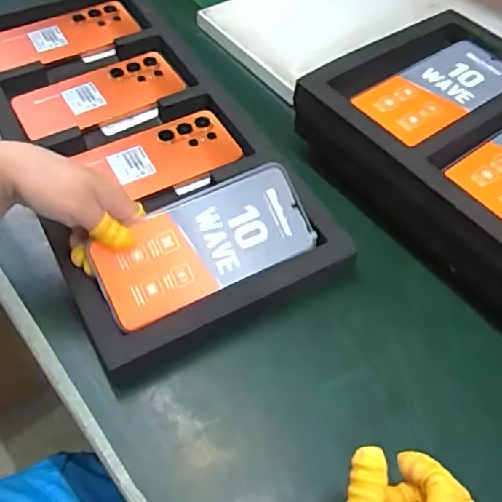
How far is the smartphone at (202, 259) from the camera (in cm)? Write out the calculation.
Opposite edges: (102, 291), (299, 200)
Physical size across the line of sight ≈ 17.0 cm
Size in pixels = √((299 − 102)² + (291 − 200)²) = 217 px
Focal length ≈ 540 px
Depth = focal length × physical size ÷ size in pixels = 540 × 17.0 ÷ 217 = 42.3 cm
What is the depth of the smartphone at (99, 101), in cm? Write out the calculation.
Opposite edges: (19, 123), (175, 71)
Physical size across the line of sight ≈ 17.5 cm
Size in pixels = √((175 − 19)² + (123 − 71)²) = 164 px
Depth = focal length × physical size ÷ size in pixels = 540 × 17.5 ÷ 164 = 57.6 cm
